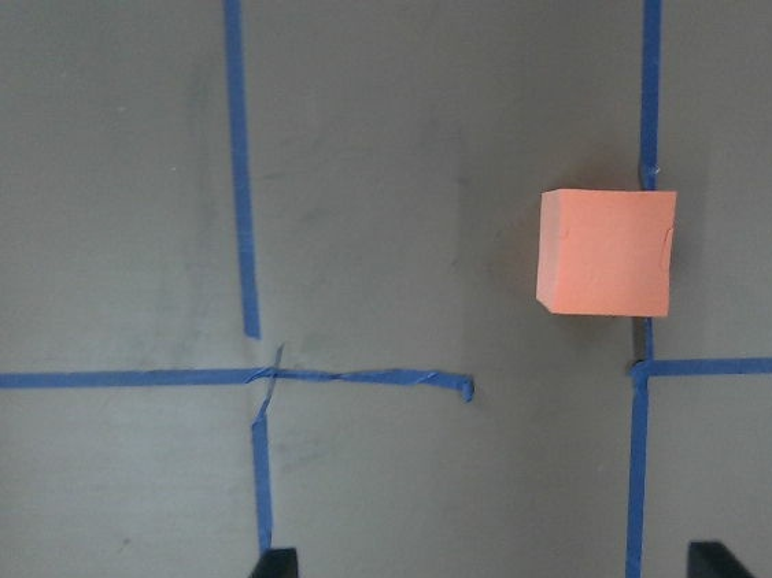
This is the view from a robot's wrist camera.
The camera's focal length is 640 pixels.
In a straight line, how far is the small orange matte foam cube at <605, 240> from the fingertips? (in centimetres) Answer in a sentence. It's 20.3 centimetres.
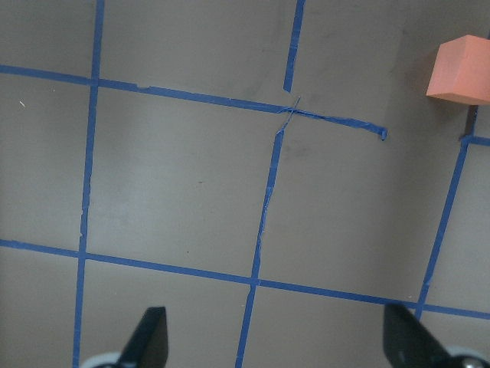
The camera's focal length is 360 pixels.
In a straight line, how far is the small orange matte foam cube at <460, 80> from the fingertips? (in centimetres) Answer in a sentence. It's 36.1 centimetres.
